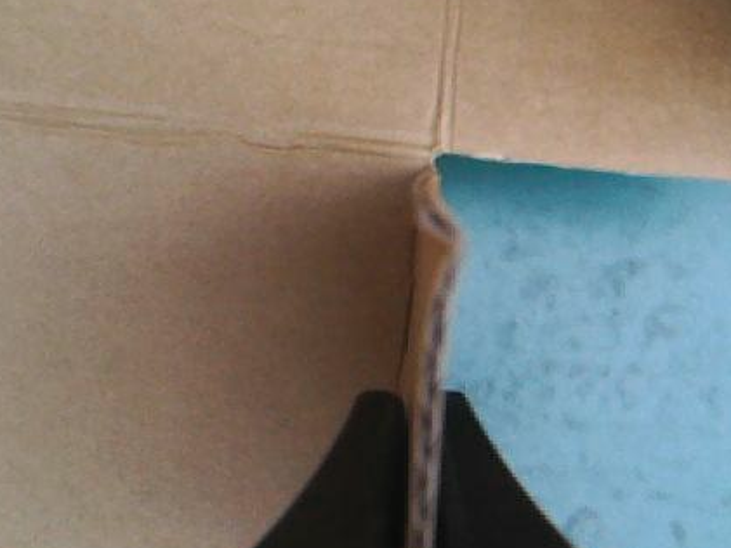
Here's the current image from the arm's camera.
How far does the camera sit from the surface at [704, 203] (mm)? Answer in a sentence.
The picture puts the surface at [704, 203] at a depth of 186 mm.
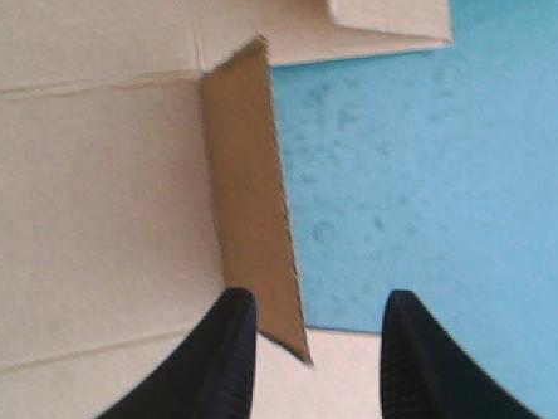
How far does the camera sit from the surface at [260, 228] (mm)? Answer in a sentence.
The picture puts the surface at [260, 228] at a depth of 190 mm.
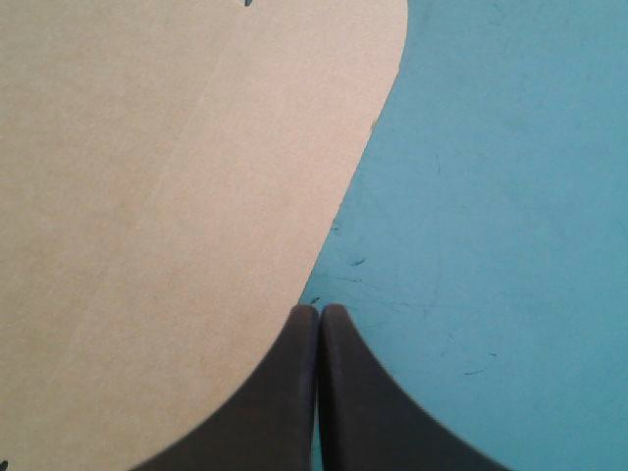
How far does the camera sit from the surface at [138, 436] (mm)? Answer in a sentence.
The picture puts the surface at [138, 436] at a depth of 247 mm.
